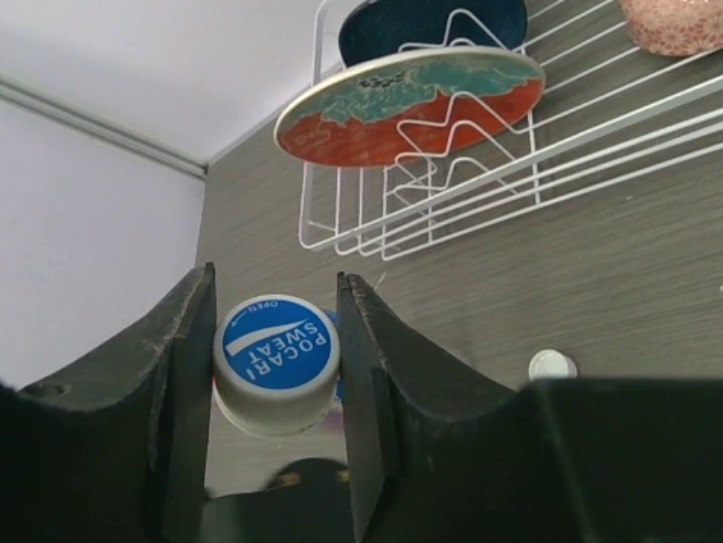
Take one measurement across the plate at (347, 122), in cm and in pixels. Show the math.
Actual span ≈ 20.8 cm
Edges: (275, 133), (543, 79)
Span in the image = √((543 − 275)² + (133 − 79)²) = 273 px
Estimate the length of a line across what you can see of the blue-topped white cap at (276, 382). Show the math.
Actual span ≈ 3.2 cm
Edges: (276, 295), (276, 435)
Span in the image = 435 − 295 = 140 px
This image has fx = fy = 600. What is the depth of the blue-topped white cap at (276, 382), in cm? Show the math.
Depth = focal length × actual span / span in the image = 600 × 3.2 / 140 = 13.7 cm
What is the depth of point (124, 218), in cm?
101.4
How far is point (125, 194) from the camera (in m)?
1.03
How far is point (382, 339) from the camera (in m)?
0.10
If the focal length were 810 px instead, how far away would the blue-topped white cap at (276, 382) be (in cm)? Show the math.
Depth = focal length × actual span / span in the image = 810 × 3.2 / 140 = 18.5 cm
